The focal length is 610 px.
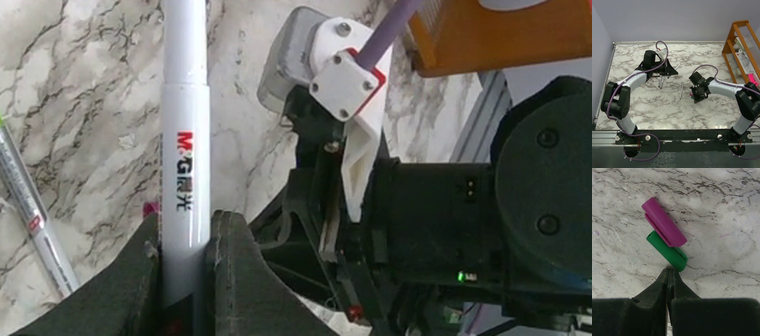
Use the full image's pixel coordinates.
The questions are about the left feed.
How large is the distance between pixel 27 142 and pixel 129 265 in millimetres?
189

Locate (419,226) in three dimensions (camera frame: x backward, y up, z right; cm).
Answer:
(-27.7, -2.5, 5.3)

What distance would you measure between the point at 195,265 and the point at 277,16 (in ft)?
1.13

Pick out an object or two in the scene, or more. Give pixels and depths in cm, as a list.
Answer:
- white pen (185,113): 11.6 cm

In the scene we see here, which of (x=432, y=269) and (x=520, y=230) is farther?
(x=432, y=269)

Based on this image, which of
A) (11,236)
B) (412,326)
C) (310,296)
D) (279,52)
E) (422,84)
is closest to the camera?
(279,52)

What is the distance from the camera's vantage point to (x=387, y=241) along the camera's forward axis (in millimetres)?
281

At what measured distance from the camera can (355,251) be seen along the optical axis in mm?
263

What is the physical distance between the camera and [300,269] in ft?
1.09

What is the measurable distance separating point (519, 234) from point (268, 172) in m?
0.23

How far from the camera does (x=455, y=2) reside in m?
0.66

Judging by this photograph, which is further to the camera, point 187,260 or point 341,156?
point 341,156

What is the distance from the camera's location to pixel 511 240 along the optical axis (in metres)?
0.21

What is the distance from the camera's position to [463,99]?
2.368 ft

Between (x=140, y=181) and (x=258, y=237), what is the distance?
70 millimetres

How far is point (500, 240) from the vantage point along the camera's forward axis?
26.8 cm

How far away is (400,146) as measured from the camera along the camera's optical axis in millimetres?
580

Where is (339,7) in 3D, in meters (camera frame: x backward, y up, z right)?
(-0.500, 0.129, 0.033)
